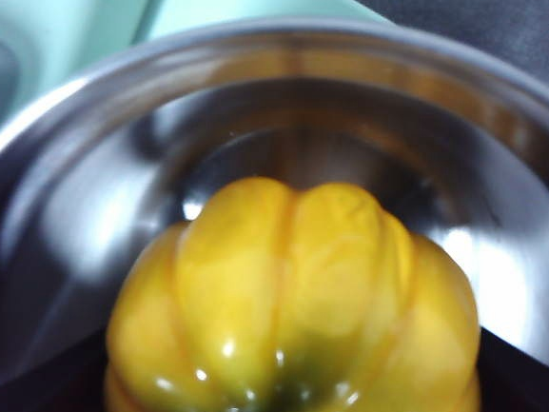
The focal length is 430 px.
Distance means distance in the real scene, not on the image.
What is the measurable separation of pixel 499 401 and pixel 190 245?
0.216ft

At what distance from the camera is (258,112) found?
0.140m

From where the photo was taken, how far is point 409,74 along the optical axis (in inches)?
4.31

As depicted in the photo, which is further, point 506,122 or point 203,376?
point 506,122

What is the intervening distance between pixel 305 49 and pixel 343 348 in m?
0.074

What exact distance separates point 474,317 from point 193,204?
4.17 inches

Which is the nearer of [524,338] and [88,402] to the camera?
[88,402]

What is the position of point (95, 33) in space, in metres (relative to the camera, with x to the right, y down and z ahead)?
(-0.081, -0.079, 0.201)

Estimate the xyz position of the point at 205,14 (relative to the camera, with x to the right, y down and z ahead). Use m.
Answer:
(-0.031, -0.085, 0.194)

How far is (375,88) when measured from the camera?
0.389 feet

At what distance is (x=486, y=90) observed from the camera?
0.107 metres

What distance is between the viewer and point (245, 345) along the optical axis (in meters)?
0.072

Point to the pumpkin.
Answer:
(297,318)

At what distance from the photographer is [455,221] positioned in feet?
0.486

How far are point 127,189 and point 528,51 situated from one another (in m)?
0.181

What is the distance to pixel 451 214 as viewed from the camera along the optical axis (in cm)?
14.9

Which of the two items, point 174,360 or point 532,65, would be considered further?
point 532,65

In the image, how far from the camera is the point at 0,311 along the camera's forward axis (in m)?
0.137
